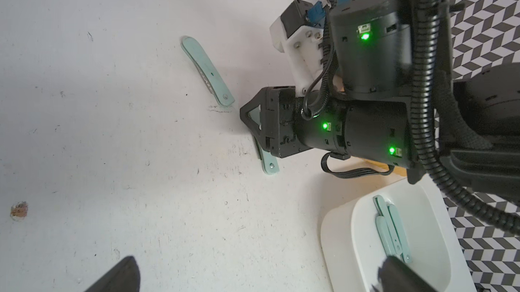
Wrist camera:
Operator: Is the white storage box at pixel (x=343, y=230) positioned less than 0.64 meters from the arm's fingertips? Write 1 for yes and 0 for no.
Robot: 1
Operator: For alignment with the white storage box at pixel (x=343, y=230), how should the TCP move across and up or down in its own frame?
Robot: 0.119 meters right, then 0.165 meters down
